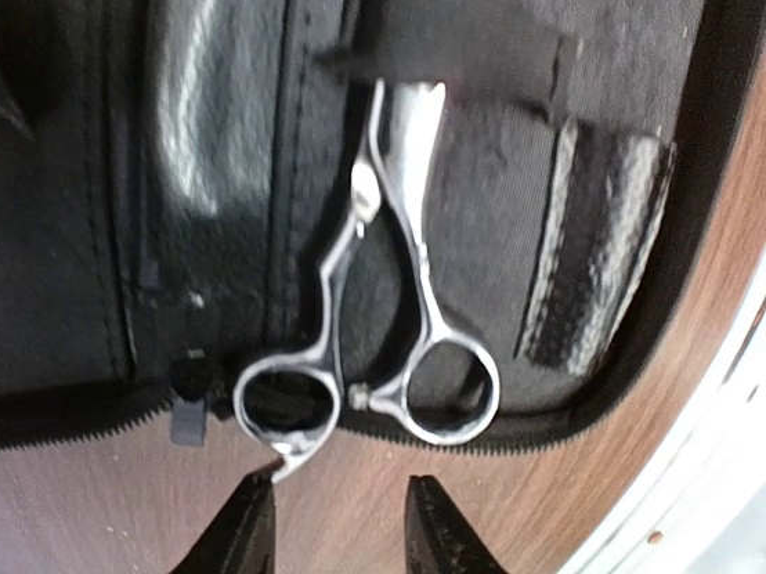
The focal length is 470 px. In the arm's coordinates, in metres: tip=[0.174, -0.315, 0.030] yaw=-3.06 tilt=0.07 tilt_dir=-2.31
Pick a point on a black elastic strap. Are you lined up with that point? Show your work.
Black elastic strap: pixel (416, 31)
Spot straight below the gripper: (335, 424)
Error right in the image ≈ 0.012 m
Error up in the image ≈ 0.092 m
Image right, in the arm's axes = (cos(yaw), sin(yaw)) = (cos(-3.06), sin(-3.06)) = (-0.997, -0.082)
Image up, in the arm's axes = (-sin(yaw), cos(yaw)) = (0.082, -0.997)
Move = error right * image right + error up * image up = 0.012 * (-0.997, -0.082) + 0.092 * (0.082, -0.997) = (-0.004, -0.093) m
Target = tip + move = (0.174, -0.315) + (-0.004, -0.093) = (0.170, -0.408) m
Length of the move = sqrt((-0.004)^2 + (-0.093)^2) = 0.093 m
Lined up (within 0.02 m)? 0.093 >= 0.02, so no
